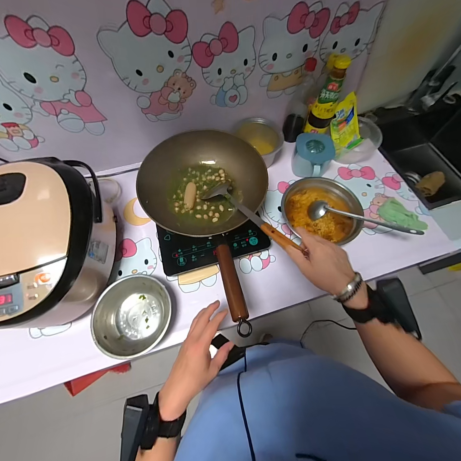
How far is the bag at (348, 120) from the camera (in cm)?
68.6
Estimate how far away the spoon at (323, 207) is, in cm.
57.8
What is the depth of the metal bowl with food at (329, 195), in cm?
61.2
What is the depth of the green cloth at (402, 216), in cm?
62.3
